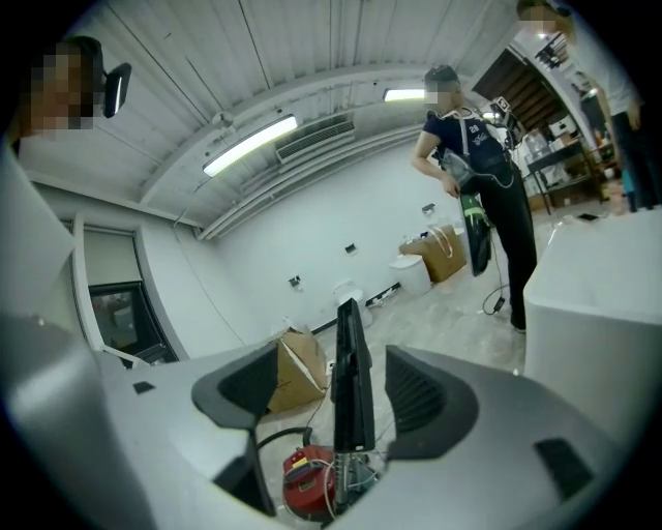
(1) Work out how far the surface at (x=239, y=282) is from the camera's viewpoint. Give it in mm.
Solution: 2590 millimeters.
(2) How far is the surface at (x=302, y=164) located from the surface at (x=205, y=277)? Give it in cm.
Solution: 229 centimeters.
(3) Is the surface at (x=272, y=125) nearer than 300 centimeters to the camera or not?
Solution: Yep.
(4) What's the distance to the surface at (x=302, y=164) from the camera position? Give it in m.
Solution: 2.14 meters.
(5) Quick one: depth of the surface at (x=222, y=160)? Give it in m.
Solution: 1.29 meters.
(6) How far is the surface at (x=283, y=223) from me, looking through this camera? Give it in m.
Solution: 2.57 meters.
